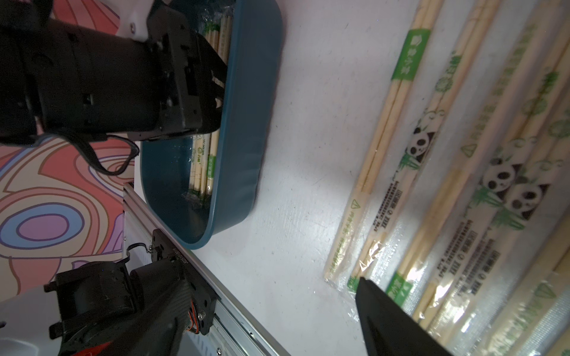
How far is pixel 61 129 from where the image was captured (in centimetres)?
10.7

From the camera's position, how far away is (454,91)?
4.55 inches

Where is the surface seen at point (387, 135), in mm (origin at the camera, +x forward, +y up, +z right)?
(138, 28, 77)

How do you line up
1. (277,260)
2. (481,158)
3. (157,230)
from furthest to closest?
(157,230)
(277,260)
(481,158)

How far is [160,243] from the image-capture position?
1.217 ft

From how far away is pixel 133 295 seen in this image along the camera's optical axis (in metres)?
0.272

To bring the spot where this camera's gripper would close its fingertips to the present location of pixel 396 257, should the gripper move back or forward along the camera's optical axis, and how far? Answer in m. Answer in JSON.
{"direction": "forward", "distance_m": 0.044}

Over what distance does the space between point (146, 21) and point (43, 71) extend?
0.066 metres

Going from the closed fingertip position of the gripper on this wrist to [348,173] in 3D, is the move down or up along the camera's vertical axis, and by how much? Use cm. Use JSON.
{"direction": "up", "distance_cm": 5.3}

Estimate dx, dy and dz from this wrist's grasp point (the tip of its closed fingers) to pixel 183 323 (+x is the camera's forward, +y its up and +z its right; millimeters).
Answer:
(-18, -2, -37)

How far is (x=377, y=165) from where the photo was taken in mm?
143

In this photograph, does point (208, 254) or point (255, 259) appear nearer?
point (255, 259)

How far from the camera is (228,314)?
0.268 metres

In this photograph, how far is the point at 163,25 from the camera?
0.125m

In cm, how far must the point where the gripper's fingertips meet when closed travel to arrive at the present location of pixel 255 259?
14.3

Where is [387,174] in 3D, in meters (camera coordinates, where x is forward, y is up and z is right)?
(0.140, 0.002, 0.078)

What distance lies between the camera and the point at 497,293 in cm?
10.9

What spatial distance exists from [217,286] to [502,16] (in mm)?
346

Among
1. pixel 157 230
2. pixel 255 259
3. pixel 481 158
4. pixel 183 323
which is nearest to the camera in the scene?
pixel 183 323

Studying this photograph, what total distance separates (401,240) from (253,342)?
0.212m

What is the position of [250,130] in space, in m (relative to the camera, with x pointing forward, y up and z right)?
(0.176, 0.039, -0.024)

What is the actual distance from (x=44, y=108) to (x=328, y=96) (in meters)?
0.174

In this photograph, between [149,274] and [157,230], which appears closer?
[149,274]

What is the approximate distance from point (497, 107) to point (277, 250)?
188 millimetres

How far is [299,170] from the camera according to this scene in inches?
7.35

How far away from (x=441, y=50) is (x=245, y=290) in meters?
0.275
